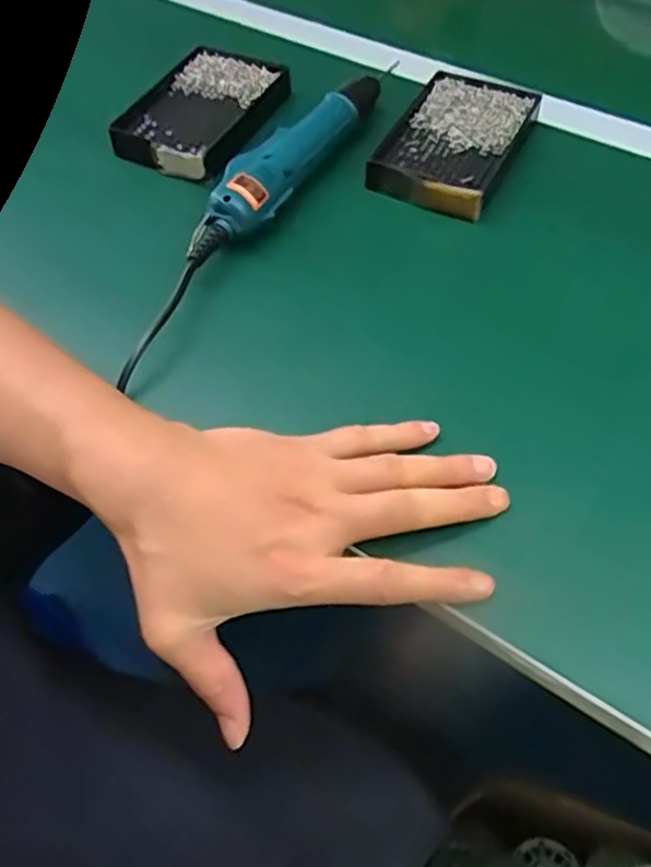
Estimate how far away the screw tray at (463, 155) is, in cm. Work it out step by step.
Edge pixels: (489, 82), (416, 206)
Real size ≈ 11.1 cm
Size in the image = √((489 - 416)² + (206 - 82)²) = 144 px
Focal length ≈ 680 px
Depth = focal length · real size / size in the image = 680 · 11.1 / 144 = 52.4 cm
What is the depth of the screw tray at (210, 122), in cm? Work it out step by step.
Edge pixels: (145, 166), (264, 61)
Real size ≈ 13.0 cm
Size in the image = √((264 - 145)² + (166 - 61)²) = 159 px
Depth = focal length · real size / size in the image = 680 · 13.0 / 159 = 55.6 cm
